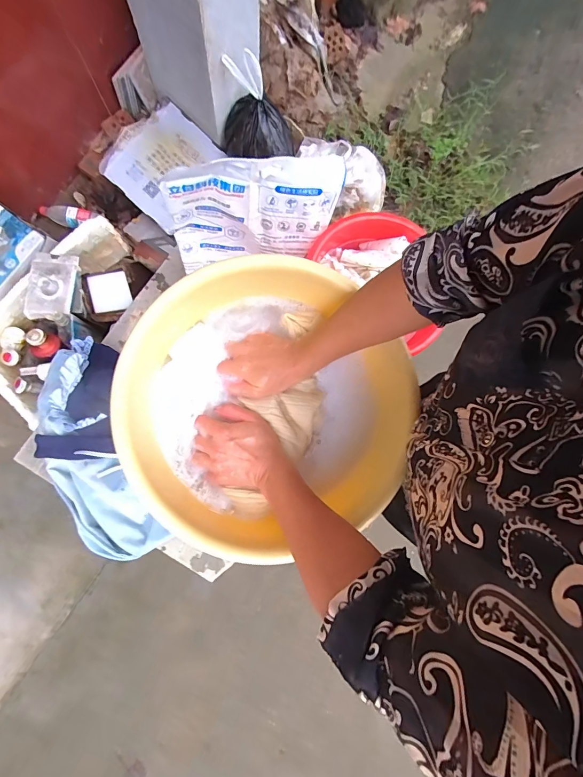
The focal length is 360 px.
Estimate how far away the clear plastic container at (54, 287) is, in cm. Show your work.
Endpoints: (49, 253), (49, 320)
Physical size ≈ 18.9 cm
Size in pixels = 320 − 253 = 67 px
Distance from the camera = focal length × physical size / size in pixels = 360 × 18.9 / 67 = 101.6 cm
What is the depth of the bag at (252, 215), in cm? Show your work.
Endpoints: (165, 204), (345, 177)
Physical size ≈ 38.1 cm
Size in pixels = √((345 − 165)² + (204 − 177)²) = 182 px
Distance from the camera = focal length × physical size / size in pixels = 360 × 38.1 / 182 = 75.4 cm
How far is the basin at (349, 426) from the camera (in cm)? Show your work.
Endpoints: (265, 254), (265, 565)
Physical size ≈ 41.9 cm
Size in pixels = 565 − 254 = 311 px
Distance from the camera = focal length × physical size / size in pixels = 360 × 41.9 / 311 = 48.5 cm
